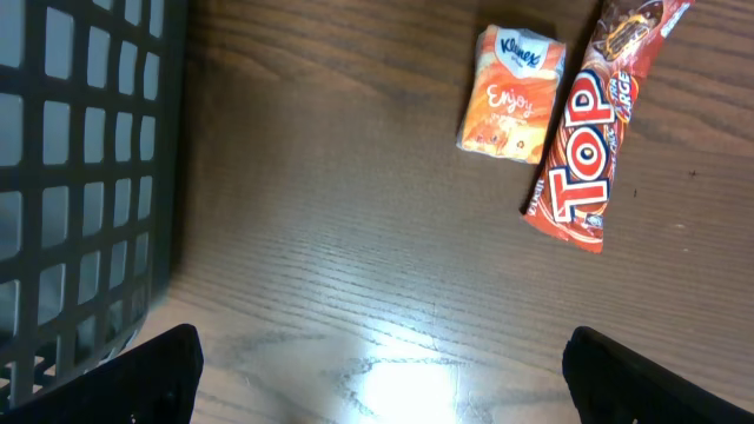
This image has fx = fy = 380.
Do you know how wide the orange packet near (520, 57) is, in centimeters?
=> About 4.9 cm, judging by the image.
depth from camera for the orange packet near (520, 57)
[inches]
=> Its depth is about 8.8 in.
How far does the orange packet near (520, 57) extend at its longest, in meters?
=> Estimated 0.076 m.
